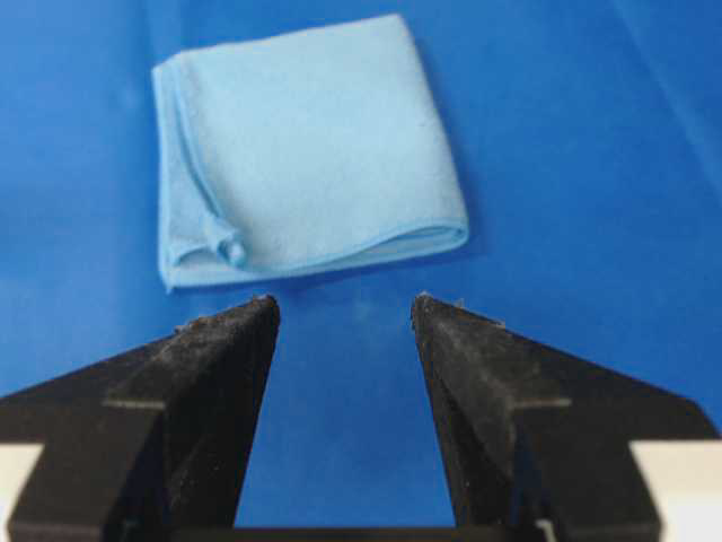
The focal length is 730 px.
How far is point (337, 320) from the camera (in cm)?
34.1
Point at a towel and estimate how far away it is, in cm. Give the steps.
Pixel: (307, 163)
Endpoints: (161, 177), (442, 129)
Span in the image = √((442 - 161)² + (177 - 129)²) = 285 px
Real span ≈ 14.8 cm
Distance from the camera = focal length · real span / span in the image = 730 · 14.8 / 285 = 37.9 cm
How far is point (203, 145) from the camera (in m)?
0.384
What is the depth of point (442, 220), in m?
0.352
